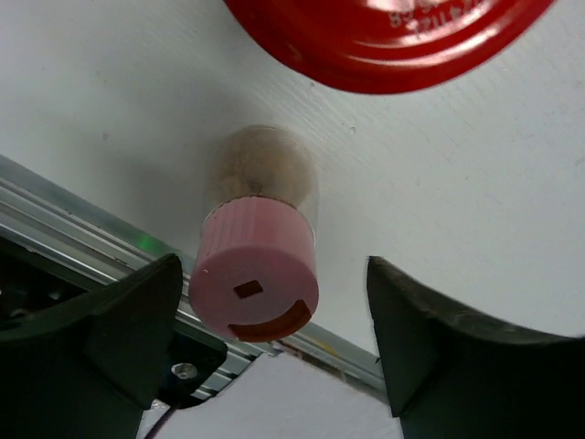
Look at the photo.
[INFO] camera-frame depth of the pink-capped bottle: 12.5 cm
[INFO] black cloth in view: NO
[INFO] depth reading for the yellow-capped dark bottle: not in the image
